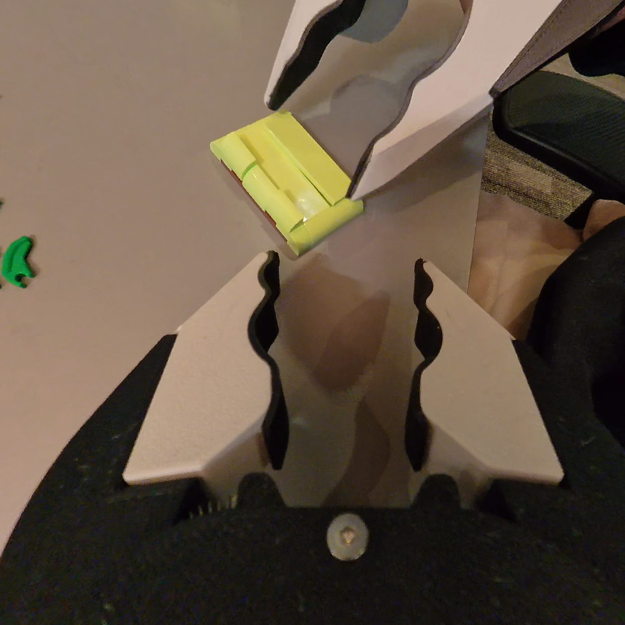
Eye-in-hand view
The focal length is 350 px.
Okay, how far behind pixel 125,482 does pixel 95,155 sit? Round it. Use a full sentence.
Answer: Along the optical axis, pixel 95,155 lies beyond pixel 125,482 by 9 cm.
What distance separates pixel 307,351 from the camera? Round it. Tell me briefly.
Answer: The depth of pixel 307,351 is 15 cm.
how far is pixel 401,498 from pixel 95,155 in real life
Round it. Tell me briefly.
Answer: As the crow flies, pixel 95,155 to pixel 401,498 is 19 cm.
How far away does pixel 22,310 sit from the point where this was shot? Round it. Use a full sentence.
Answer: In this image, the depth of pixel 22,310 is roughly 14 cm.
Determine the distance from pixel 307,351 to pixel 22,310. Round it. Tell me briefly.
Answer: The estimated distance from pixel 22,310 to pixel 307,351 is 10 cm.
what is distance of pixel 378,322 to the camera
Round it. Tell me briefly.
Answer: Pixel 378,322 is at a depth of 16 cm.
